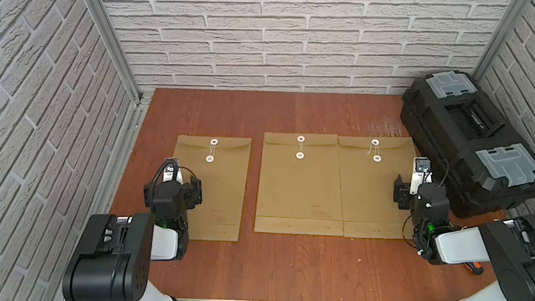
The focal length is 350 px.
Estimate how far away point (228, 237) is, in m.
0.913
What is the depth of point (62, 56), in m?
0.854
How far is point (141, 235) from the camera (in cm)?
50.1
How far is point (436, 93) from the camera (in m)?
1.000
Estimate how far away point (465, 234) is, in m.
0.614
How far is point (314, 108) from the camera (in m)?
1.210
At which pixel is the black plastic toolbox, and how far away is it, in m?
(452, 125), 0.939 m
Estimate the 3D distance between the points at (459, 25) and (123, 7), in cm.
100.9
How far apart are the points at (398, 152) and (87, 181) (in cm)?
92.7
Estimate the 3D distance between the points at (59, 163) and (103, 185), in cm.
22.4
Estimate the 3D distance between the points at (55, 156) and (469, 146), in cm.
102.7
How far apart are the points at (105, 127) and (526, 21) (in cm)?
127.8
